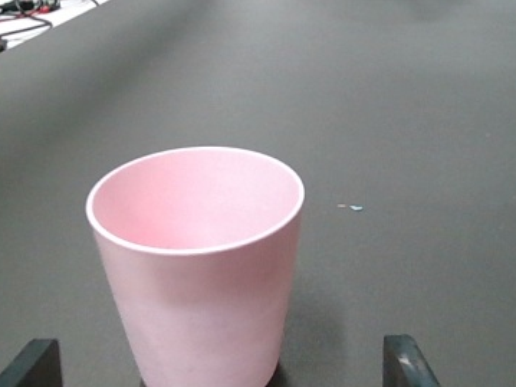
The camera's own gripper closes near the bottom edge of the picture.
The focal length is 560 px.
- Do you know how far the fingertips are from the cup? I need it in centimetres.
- 3.1 centimetres.
